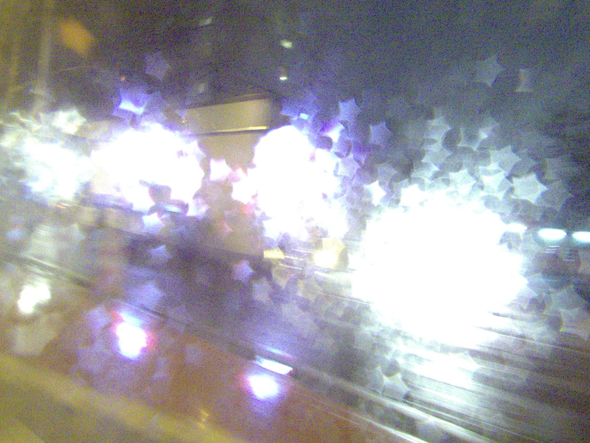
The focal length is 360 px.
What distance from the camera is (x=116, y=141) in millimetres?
13935

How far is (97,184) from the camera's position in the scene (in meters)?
14.7

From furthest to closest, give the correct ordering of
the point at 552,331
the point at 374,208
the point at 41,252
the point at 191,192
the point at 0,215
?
the point at 374,208 > the point at 191,192 > the point at 0,215 > the point at 41,252 > the point at 552,331

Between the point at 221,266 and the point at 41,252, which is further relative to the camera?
the point at 221,266

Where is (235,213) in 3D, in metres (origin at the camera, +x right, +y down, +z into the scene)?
(-1.66, -0.20, 10.04)

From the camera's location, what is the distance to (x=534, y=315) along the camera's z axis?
818 centimetres

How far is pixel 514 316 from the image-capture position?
793 cm

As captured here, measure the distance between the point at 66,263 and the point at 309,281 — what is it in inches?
211

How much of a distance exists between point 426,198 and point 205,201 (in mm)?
15513

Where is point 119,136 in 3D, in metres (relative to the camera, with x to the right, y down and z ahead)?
(-6.68, -3.13, 13.83)

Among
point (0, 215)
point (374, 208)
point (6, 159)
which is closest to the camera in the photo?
point (0, 215)

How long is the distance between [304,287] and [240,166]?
392 cm

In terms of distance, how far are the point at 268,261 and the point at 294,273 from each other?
1264 millimetres

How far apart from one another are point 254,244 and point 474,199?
73.6 meters

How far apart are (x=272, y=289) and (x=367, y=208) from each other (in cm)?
901

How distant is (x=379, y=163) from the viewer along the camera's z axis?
15836 millimetres

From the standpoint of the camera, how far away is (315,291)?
769cm

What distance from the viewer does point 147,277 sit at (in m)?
7.02

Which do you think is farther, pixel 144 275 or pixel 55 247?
pixel 55 247

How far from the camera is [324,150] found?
476 inches

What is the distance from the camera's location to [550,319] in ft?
26.7

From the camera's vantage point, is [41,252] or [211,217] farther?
[211,217]

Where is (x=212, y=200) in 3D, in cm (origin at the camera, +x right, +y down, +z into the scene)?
(-240, -59, 1059)
